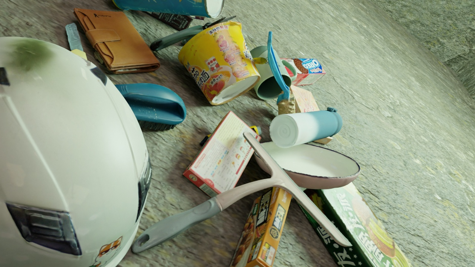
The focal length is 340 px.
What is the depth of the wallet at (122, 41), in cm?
59.3
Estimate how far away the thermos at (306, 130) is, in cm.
71.2
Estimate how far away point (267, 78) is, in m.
0.749
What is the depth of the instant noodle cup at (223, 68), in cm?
65.0
